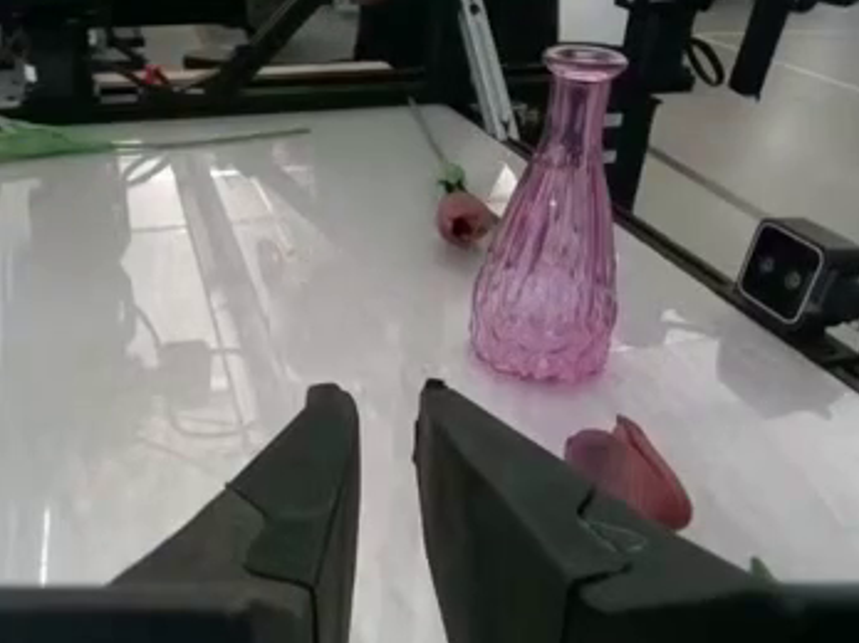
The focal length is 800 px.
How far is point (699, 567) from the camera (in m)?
0.060
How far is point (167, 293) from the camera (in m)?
0.450
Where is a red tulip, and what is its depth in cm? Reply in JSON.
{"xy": [615, 456], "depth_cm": 28.1}
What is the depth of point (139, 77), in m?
0.749
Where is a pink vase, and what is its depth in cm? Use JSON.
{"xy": [543, 320], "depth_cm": 36.8}
